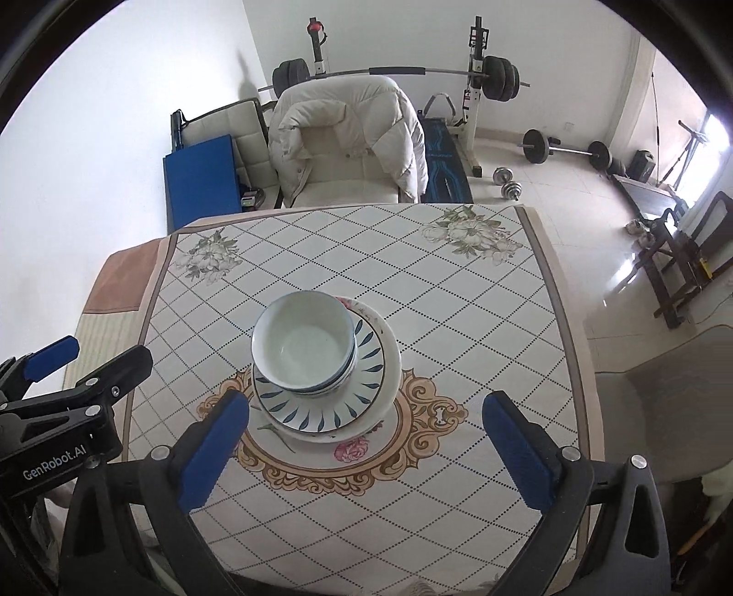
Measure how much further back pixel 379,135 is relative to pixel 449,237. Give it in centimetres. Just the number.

35.5

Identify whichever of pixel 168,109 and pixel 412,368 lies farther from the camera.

pixel 168,109

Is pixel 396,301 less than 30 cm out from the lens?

no

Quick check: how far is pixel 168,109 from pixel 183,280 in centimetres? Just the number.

91.5

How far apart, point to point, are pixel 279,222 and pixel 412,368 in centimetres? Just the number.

39.6

